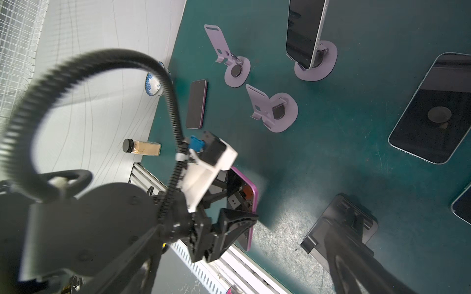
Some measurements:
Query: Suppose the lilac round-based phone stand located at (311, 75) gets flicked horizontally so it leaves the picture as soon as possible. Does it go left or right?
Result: Right.
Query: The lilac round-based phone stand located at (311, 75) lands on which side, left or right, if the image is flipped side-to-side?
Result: Left.
